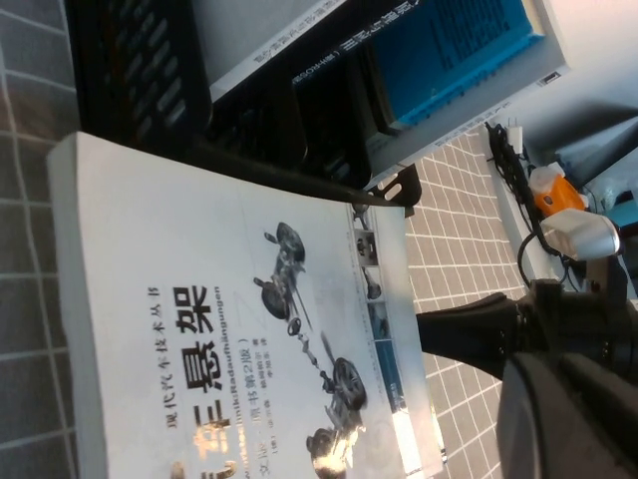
estimated 3D distance, pixel (506,255) to pixel (138,240) (cm) = 84.6
measured distance pixel (55,380) to pixel (37,209) (cm) = 9.5
pixel (565,306) z-depth (cm) = 41.7
far object pixel (37,209) vs pixel (138,240) = pixel (37,209)
measured distance pixel (217,159) to pixel (356,64) (cm) = 17.5
measured depth of pixel (55,380) (cm) = 30.3
lens-to-pixel (217,159) distance (cm) = 33.6
pixel (356,64) depth (from camera) (cm) = 45.9
